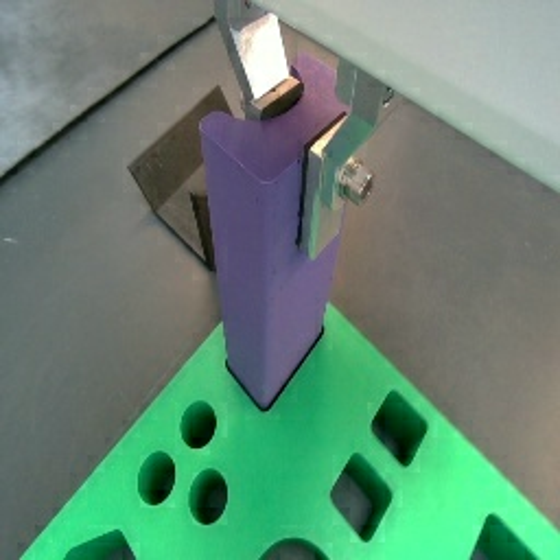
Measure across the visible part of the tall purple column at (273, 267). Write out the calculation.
Actual size: about 13.2 cm
Edges: (273, 121), (273, 401)
Size in the image = 401 - 121 = 280 px
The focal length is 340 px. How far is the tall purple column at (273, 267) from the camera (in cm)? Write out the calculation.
Depth = focal length * actual size / size in the image = 340 * 13.2 / 280 = 16.0 cm
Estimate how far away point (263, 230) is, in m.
0.122
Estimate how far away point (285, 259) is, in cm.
14.2
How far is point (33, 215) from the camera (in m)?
0.339
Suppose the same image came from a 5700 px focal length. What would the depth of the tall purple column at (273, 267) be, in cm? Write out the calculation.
Depth = focal length * actual size / size in the image = 5700 * 13.2 / 280 = 268.7 cm
